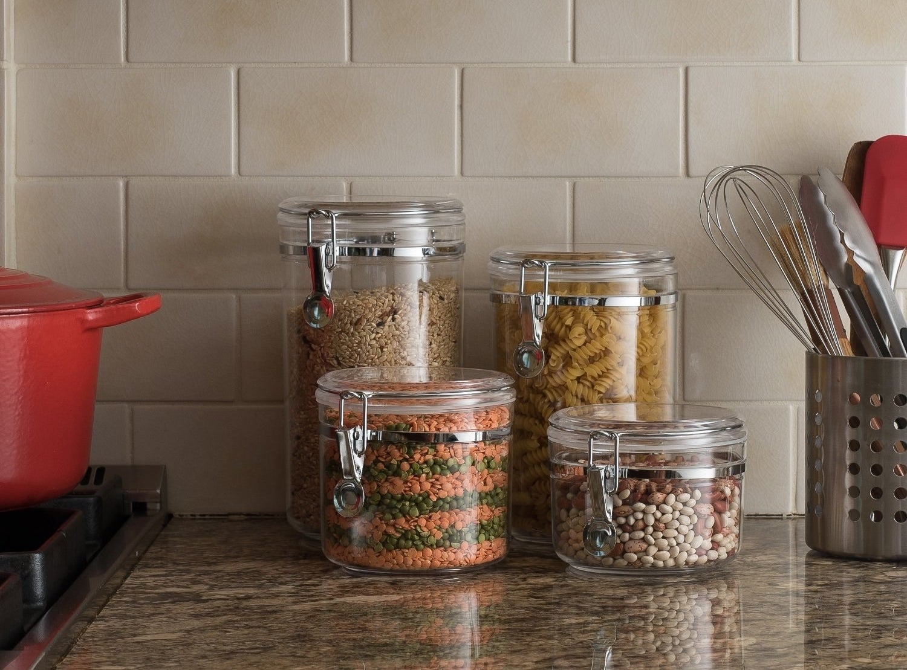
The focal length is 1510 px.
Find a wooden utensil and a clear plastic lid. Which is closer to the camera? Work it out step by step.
Wooden utensil: pixel (855, 168), depth ≈ 113.4 cm
Clear plastic lid: pixel (418, 388), depth ≈ 99.9 cm
Compare the depths: 99.9 < 113.4
Answer: clear plastic lid
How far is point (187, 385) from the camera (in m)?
1.194
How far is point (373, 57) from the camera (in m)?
1.174
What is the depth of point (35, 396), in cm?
97.5
